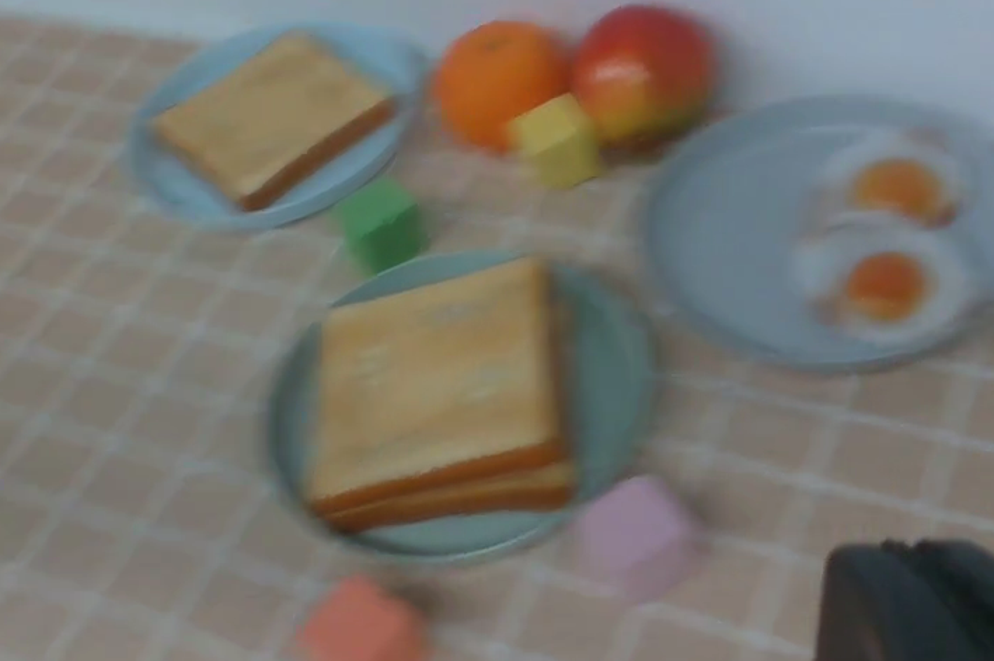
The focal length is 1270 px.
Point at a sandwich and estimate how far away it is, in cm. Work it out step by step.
Position in the image: (290, 109)
Endpoints: (197, 171), (349, 64)
Size in the image = √((349 - 197)² + (171 - 64)²) = 186 px
Physical size ≈ 11.8 cm
Depth = focal length · physical size / size in the image = 1270 · 11.8 / 186 = 80.6 cm
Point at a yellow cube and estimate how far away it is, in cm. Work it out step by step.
Position in the image: (551, 130)
Endpoints: (539, 107), (577, 183)
Size in the image = √((577 - 539)² + (183 - 107)²) = 85 px
Physical size ≈ 4.7 cm
Depth = focal length · physical size / size in the image = 1270 · 4.7 / 85 = 70.2 cm
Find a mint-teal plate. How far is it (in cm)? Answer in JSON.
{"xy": [607, 348], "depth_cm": 62.1}
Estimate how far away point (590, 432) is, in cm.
59.6
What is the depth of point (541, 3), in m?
0.75
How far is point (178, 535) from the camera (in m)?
0.61
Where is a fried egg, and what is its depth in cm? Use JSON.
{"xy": [882, 273], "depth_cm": 61.0}
